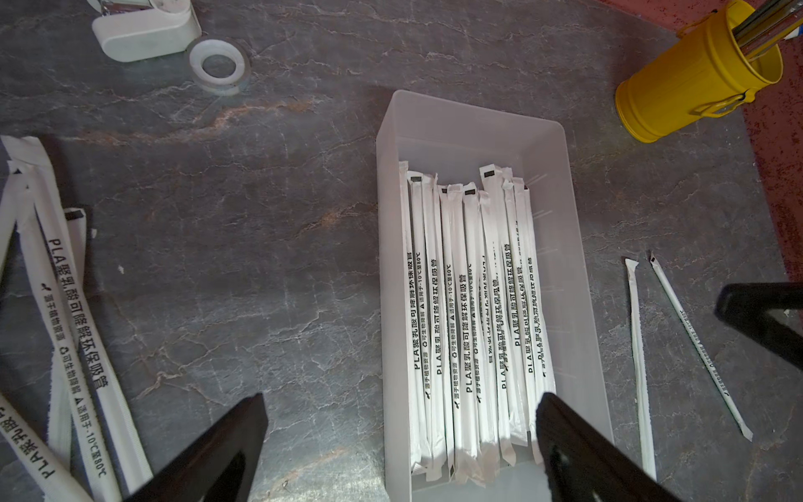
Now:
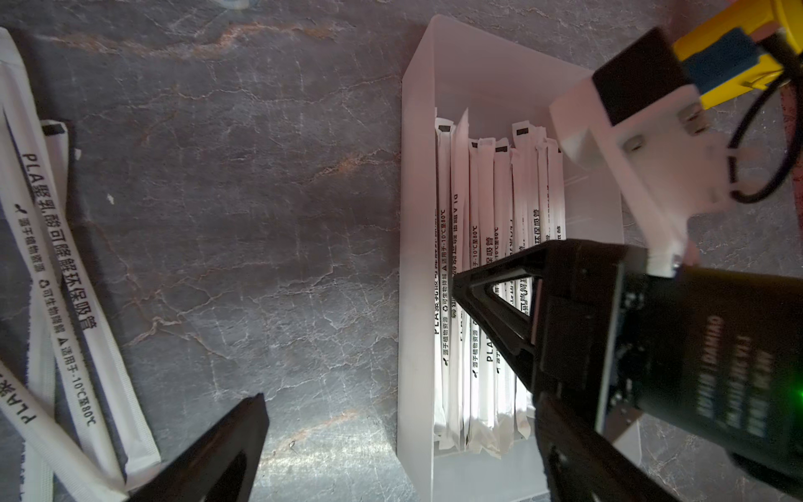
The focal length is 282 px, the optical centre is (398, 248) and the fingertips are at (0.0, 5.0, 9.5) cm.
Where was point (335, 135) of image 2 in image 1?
[317, 194]
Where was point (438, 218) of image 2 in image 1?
[415, 260]
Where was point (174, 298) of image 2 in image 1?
[176, 353]
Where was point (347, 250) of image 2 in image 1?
[332, 296]
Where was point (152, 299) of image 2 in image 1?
[157, 356]
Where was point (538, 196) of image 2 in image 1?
[508, 231]
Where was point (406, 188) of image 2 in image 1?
[382, 236]
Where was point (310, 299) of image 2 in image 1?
[298, 345]
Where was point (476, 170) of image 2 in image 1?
[447, 213]
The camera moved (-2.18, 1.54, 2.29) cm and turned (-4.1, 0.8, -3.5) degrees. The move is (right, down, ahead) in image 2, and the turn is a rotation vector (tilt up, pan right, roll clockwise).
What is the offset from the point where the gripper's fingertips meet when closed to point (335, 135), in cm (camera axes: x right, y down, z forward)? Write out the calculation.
In image 1: (317, 194)
Lens distortion: small, but non-square pixels can throw off triangulation
Depth by eye ≈ 21.5 cm
Right of the camera ≈ -4.8 cm
Down from the camera ≈ -8.1 cm
From the fingertips = (right, down, depth) − fingertips = (-4.8, -8.1, 21.5) − (0.0, 5.0, 9.5) = (-4.8, -13.1, 12.0) cm
Between the fingers? no
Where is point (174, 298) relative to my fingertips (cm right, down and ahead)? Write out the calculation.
In image 1: (176, 353)
Lens distortion: small, but non-square pixels can throw off triangulation
Depth by eye ≈ 17.1 cm
Right of the camera ≈ -13.6 cm
Down from the camera ≈ 2.8 cm
From the fingertips = (right, down, depth) − fingertips = (-13.6, 2.8, 17.1) − (0.0, 5.0, 9.5) = (-13.6, -2.2, 7.6) cm
Between the fingers? no
